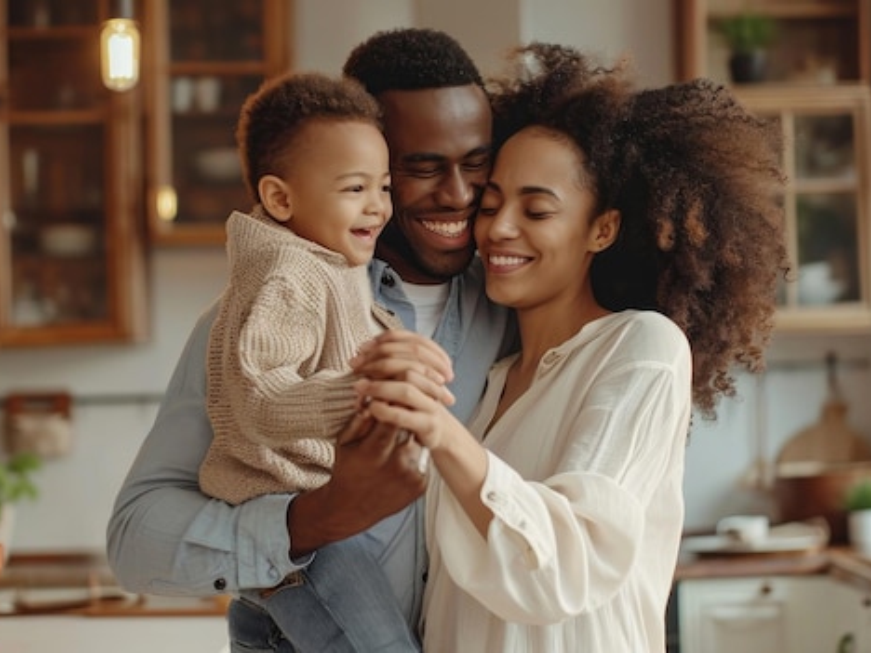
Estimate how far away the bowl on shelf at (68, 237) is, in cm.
541.4
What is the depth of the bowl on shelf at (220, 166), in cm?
534.4
